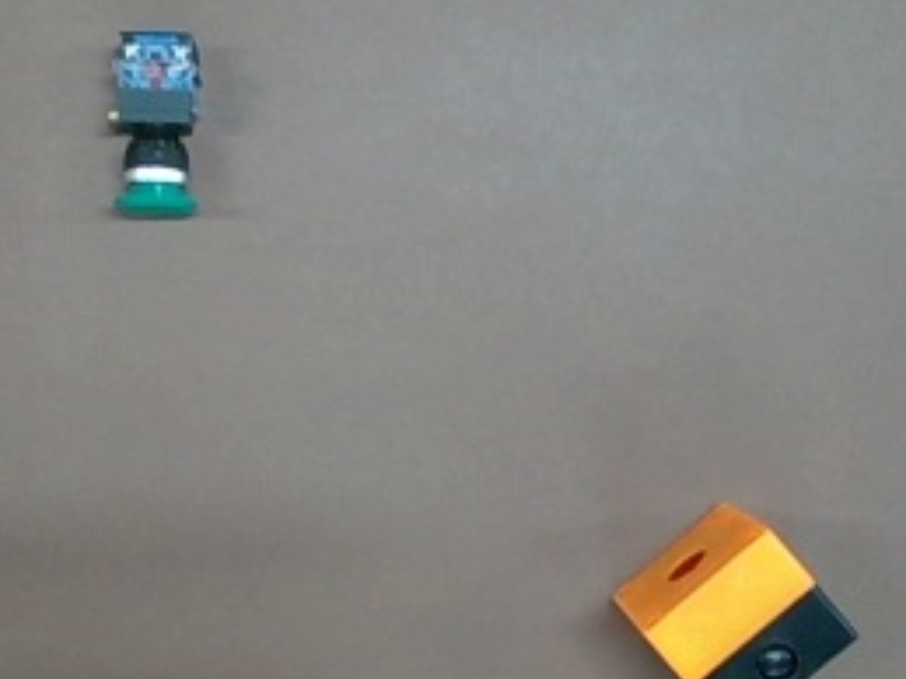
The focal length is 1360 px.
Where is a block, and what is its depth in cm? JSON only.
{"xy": [739, 621], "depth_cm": 58.9}
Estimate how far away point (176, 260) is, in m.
0.640
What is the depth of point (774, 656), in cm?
59.4
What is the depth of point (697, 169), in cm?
63.1
